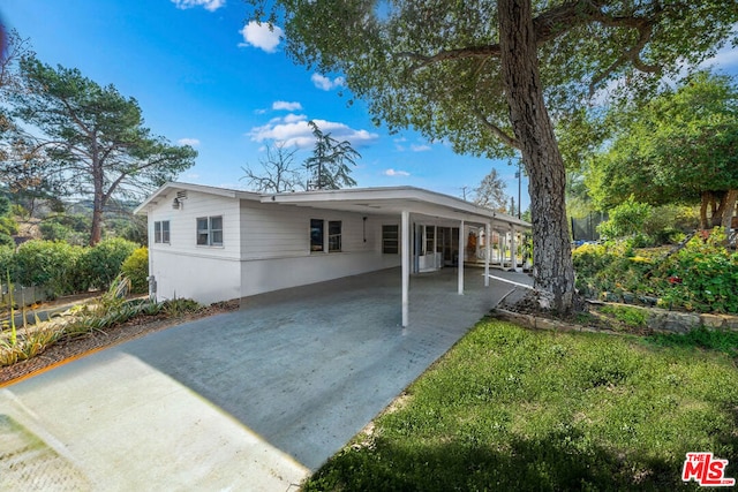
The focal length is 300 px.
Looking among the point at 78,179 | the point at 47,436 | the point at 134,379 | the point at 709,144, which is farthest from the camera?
the point at 78,179

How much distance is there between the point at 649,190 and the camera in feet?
50.0

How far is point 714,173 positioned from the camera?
12.3 m

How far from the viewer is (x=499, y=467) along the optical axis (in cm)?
215

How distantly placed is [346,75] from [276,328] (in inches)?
256

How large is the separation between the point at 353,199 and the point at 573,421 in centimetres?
411

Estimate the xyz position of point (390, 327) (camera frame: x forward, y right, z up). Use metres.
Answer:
(5.35, 0.38, -1.45)

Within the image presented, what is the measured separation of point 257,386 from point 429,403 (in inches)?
76.2

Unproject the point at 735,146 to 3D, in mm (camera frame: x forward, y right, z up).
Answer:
(12008, 14568, 3946)

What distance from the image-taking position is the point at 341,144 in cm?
2261

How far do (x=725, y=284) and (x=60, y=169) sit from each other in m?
24.4

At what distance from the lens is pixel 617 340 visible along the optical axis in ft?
14.7

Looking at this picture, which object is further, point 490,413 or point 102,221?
point 102,221

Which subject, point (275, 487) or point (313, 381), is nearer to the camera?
point (275, 487)

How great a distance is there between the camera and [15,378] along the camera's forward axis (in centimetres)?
367

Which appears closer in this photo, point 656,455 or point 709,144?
point 656,455

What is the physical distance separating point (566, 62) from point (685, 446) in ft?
28.9

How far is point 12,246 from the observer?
14023mm

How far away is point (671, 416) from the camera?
106 inches

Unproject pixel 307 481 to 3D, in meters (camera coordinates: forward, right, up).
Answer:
(2.12, -0.43, -1.65)

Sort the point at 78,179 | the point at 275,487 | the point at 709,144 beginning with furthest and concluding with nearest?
the point at 78,179
the point at 709,144
the point at 275,487

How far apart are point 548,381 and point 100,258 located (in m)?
17.5

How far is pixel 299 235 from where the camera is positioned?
8.87 m
